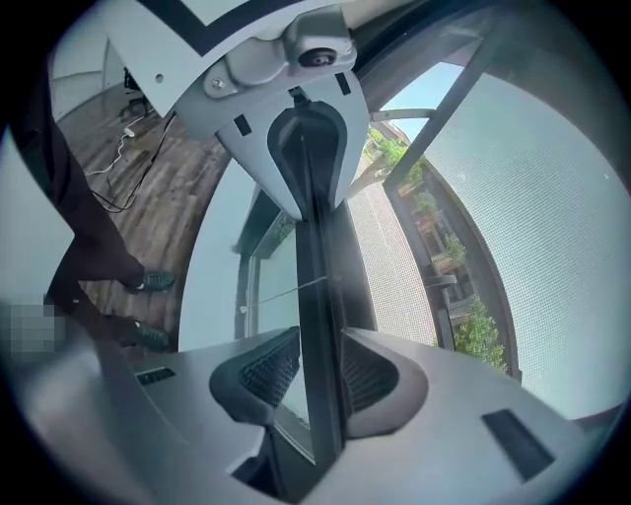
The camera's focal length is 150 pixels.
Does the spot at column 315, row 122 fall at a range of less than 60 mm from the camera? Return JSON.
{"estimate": false}
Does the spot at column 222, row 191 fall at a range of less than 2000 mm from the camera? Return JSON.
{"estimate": true}
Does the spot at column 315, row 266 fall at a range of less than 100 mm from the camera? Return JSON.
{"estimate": false}
